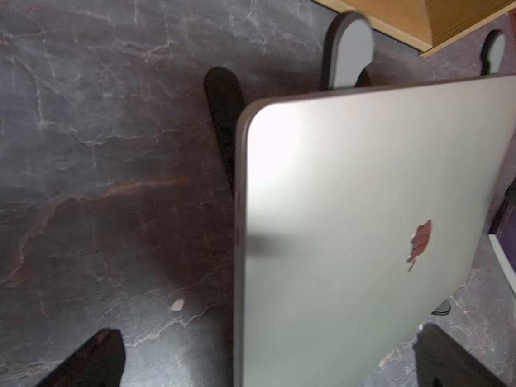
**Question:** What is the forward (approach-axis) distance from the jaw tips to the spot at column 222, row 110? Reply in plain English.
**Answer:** About 16.3 cm along the axis.

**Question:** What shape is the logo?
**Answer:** an apple with a bite missing

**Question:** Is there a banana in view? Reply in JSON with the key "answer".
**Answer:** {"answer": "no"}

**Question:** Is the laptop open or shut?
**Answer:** looks shut

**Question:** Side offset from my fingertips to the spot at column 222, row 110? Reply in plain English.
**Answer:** That's 3.5 cm to the left.

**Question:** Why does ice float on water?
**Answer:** Ice is less dense than liquid water, because water expands when it freezes.

